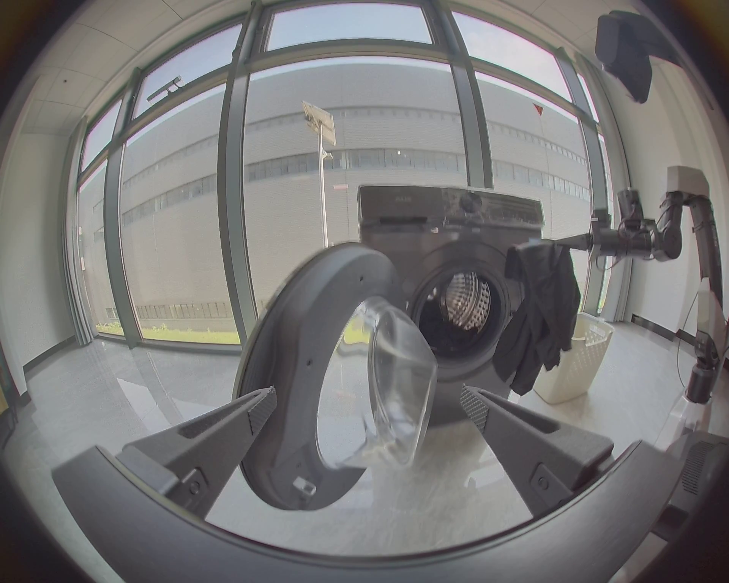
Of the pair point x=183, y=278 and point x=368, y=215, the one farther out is point x=183, y=278.
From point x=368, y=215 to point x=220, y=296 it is 1268 mm.
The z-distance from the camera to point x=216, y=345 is 1259 mm.
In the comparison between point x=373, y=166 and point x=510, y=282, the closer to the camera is point x=510, y=282.
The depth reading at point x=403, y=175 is 1039 mm.
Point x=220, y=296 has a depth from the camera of 1185 mm.
